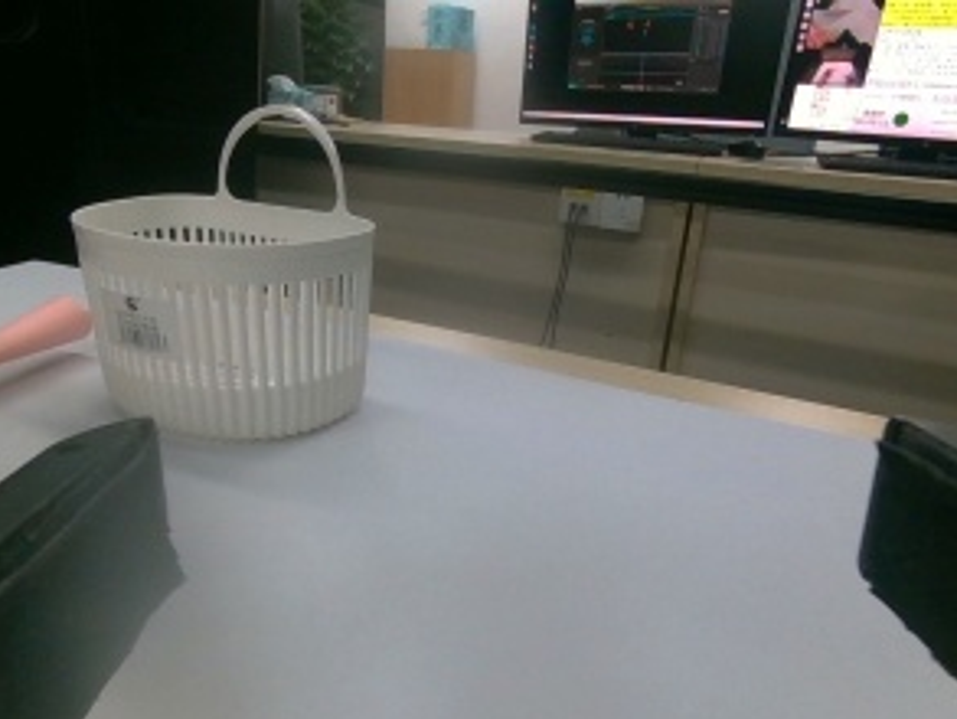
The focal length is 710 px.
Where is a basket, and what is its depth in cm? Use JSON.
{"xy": [227, 279], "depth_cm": 31.4}
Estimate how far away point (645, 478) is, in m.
0.342
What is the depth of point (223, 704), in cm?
20.6
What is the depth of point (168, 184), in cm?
141.7
